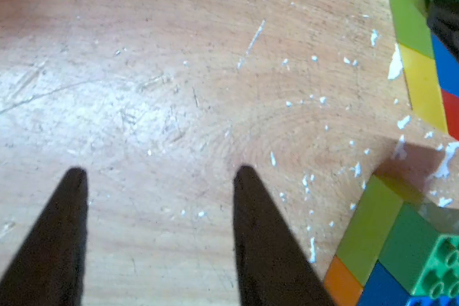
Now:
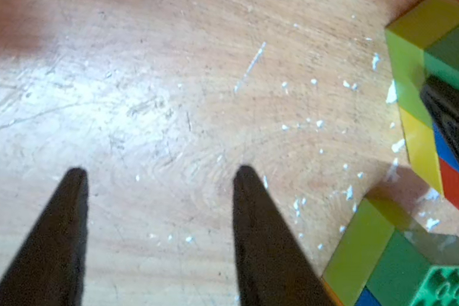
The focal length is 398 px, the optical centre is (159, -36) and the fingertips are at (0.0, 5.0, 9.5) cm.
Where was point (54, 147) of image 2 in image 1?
[70, 122]
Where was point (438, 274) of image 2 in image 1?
[447, 243]
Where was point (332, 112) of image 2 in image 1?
[334, 89]
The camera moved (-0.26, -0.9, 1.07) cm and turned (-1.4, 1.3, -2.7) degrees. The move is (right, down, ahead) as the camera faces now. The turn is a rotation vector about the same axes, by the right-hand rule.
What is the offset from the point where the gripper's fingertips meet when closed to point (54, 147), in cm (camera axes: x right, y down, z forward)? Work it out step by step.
Same point in image 1: (70, 122)
Lens distortion: small
With the camera's turn undone = (70, 122) rotated by (1.4, -1.3, 2.7) degrees = (54, 107)
Parallax in y = 107 - 147 = -40 px
Pixels from centre = 107 - (-36) = 143 px
Depth = (focal length · move down - pixels from centre · move ahead) / parallax = (398 · (-0.9) - 143 · 1.07) / (-40) = (-358.2 - 153.01) / (-40) = -511.21 / (-40) = 12.8 cm
Right of the camera ≈ -3.4 cm
Down from the camera ≈ 5.5 cm
Offset = (right, down, depth) - fingertips = (-3.4, 5.5, 12.8) - (0.0, 5.0, 9.5) = (-3.4, 0.5, 3.3) cm
Between the fingers? no
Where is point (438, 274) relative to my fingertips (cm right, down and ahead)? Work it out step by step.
Same point in image 1: (447, 243)
Lens distortion: small
With the camera's turn undone = (447, 243) rotated by (1.4, -1.3, 2.7) degrees = (416, 237)
Parallax in y = 237 - 274 = -37 px
Pixels from centre = 237 - (-36) = 273 px
Depth = (focal length · move down - pixels from centre · move ahead) / parallax = (398 · (-0.9) - 273 · 1.07) / (-37) = (-358.2 - 292.11) / (-37) = -650.31 / (-37) = 17.6 cm
Right of the camera ≈ 12.3 cm
Down from the camera ≈ 12.9 cm
Offset = (right, down, depth) - fingertips = (12.3, 12.9, 17.6) - (0.0, 5.0, 9.5) = (12.3, 7.9, 8.1) cm
Between the fingers? no
